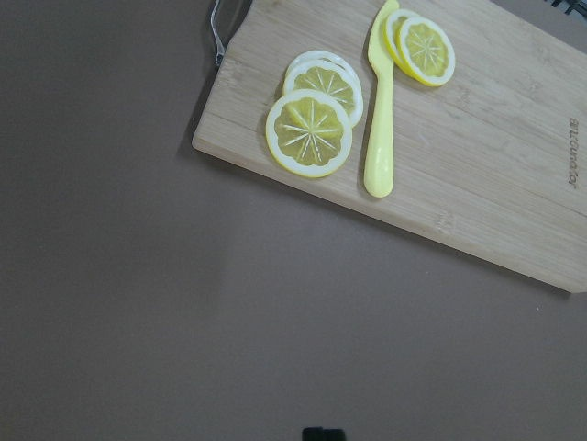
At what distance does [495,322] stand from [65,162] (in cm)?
31.9

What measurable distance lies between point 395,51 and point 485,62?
0.100m

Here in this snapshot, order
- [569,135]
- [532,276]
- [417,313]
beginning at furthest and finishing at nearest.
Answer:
[569,135]
[532,276]
[417,313]

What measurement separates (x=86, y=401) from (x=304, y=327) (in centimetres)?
13.1

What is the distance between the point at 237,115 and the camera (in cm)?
27.6

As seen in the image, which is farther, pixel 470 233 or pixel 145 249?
pixel 470 233

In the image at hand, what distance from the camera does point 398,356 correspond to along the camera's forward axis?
0.959 feet

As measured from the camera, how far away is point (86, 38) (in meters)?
0.276

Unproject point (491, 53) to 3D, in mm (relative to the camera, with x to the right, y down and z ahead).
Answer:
(172, -147, 371)

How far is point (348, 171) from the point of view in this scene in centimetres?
29.4

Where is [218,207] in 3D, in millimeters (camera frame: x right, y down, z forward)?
(-49, -10, 277)

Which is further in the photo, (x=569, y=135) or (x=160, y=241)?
(x=569, y=135)

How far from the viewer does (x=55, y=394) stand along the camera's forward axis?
0.734 ft

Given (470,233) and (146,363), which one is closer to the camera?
(146,363)

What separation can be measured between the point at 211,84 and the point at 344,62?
96mm

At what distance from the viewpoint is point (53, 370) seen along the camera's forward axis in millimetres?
226

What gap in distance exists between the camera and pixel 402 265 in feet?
1.019

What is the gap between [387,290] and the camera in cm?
30.2

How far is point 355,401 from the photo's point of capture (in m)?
0.275

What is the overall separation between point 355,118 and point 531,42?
0.221 meters

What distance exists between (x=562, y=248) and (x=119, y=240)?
33.3 centimetres

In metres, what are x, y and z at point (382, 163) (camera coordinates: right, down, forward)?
(0.061, -0.041, 0.294)

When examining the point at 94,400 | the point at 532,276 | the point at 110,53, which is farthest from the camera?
the point at 532,276
